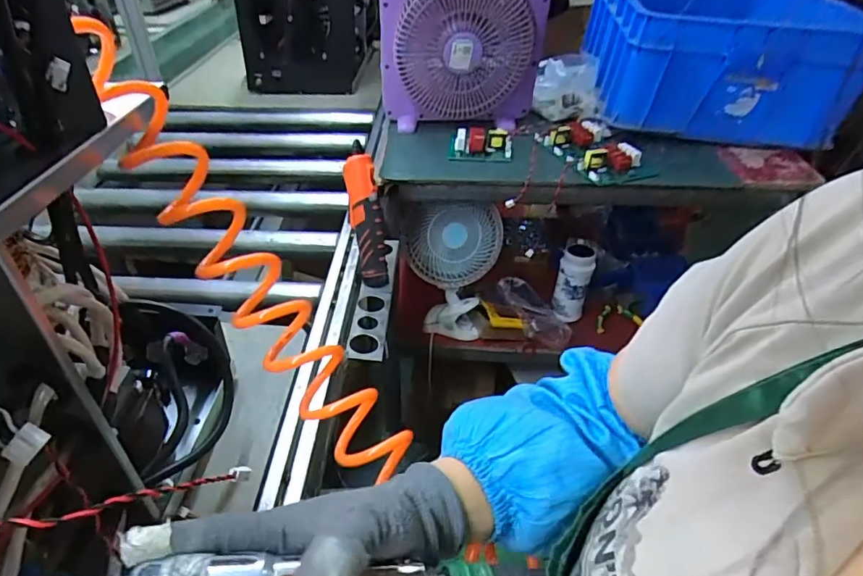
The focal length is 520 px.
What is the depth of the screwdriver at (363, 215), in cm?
79.4
